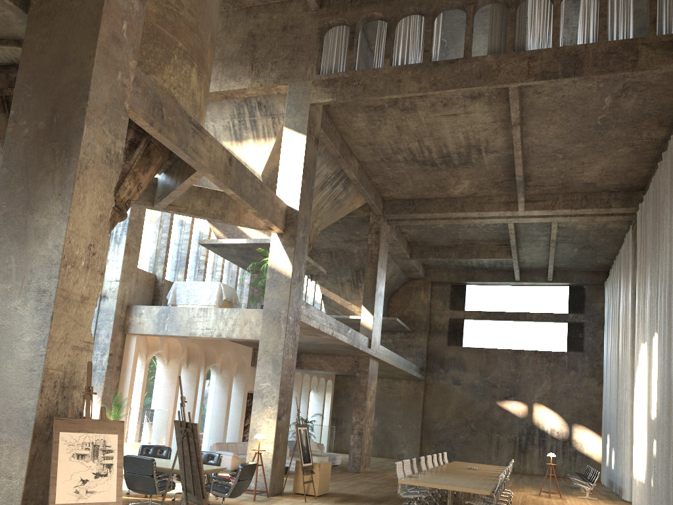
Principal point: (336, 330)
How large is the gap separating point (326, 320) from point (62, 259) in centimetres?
1005

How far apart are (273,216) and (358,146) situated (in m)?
5.27

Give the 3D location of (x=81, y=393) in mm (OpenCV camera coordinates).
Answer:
(-2722, 670, 6158)

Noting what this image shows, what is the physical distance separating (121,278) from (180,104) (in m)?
6.20

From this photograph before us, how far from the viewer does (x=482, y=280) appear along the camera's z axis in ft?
91.1

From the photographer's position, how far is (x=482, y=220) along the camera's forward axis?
19741mm

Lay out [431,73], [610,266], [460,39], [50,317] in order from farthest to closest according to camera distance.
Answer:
[610,266]
[460,39]
[431,73]
[50,317]

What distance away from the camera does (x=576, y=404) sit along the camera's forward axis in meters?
25.8

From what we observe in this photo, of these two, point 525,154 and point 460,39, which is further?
point 460,39

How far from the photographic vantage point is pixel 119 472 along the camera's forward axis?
580 centimetres

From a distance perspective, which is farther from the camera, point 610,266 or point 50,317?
point 610,266

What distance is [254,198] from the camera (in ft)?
37.7

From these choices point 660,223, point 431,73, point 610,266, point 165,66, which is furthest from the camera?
point 610,266

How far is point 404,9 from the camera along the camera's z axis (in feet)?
42.3

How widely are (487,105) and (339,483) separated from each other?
10229mm

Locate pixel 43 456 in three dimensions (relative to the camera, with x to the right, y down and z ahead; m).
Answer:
(-2.90, 1.24, 5.71)

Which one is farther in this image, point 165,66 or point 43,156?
point 165,66

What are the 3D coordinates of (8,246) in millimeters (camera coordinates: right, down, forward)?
(-3467, -886, 6112)

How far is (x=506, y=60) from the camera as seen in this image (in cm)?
1189

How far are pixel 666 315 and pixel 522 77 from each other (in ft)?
20.0

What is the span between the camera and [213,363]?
17973 mm

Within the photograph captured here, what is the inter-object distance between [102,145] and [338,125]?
993 centimetres

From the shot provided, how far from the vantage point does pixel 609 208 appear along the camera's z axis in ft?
58.2
